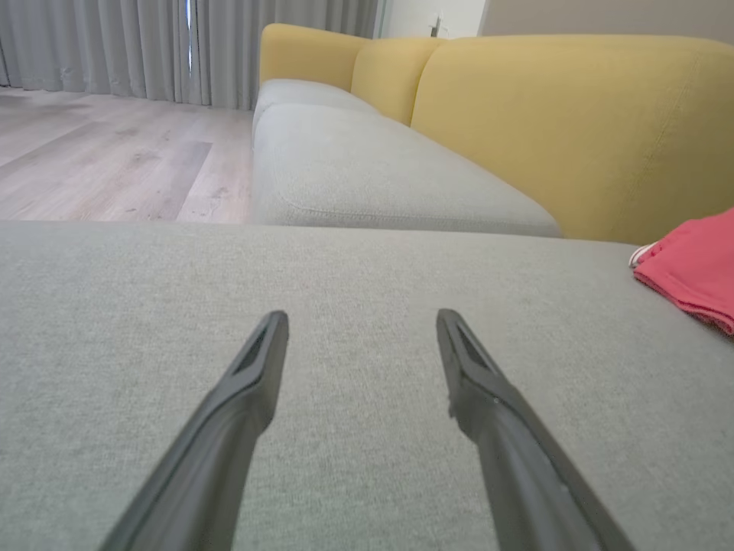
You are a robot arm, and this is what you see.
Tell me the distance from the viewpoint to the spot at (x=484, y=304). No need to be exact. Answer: approx. 29 cm
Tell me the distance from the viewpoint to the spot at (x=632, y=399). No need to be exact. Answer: approx. 22 cm
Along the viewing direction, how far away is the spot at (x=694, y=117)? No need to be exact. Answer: approx. 59 cm
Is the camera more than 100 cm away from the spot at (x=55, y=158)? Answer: yep
